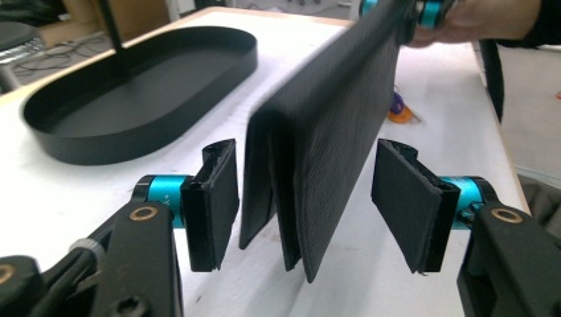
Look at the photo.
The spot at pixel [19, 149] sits 25.7 centimeters from the camera.
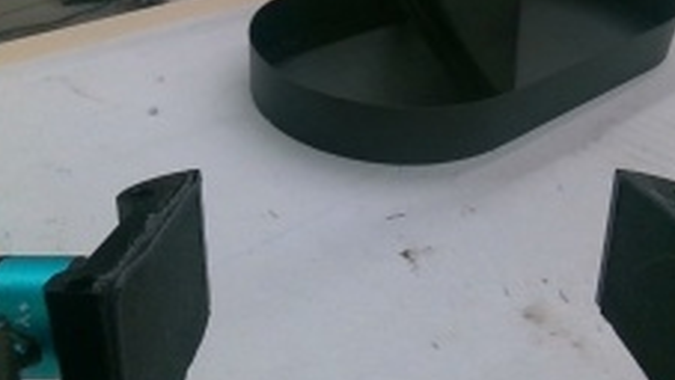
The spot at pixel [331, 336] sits 21.2 centimeters from the camera.
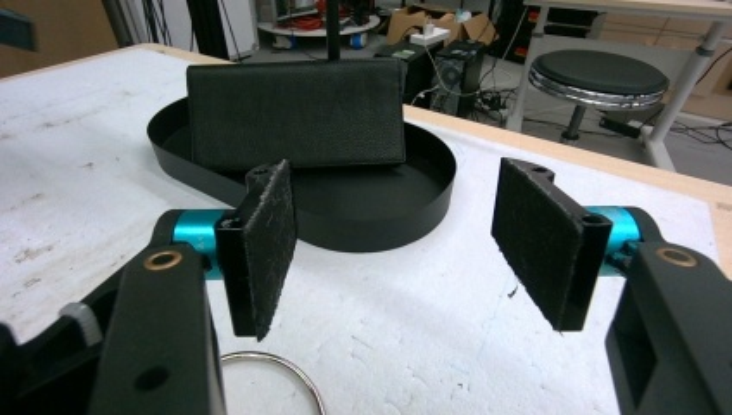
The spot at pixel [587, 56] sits 100.1 centimeters from the camera.
